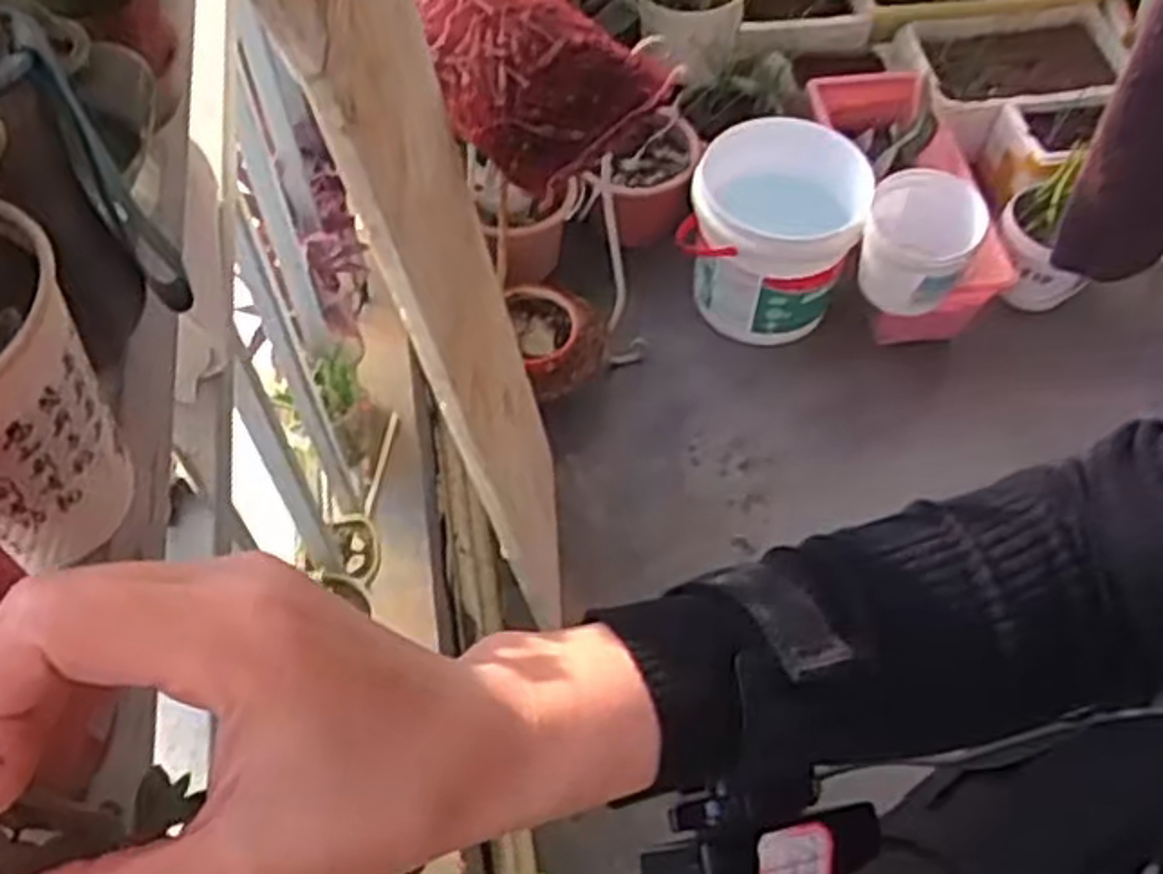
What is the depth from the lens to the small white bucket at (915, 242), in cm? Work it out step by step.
Edge pixels: (918, 167), (918, 315)
Real size parallel to the image plane ~ 20.9 cm
Size in pixels = 315 - 167 = 148 px
Focal length ~ 1060 px
Distance = focal length * real size / size in pixels = 1060 * 20.9 / 148 = 149.7 cm
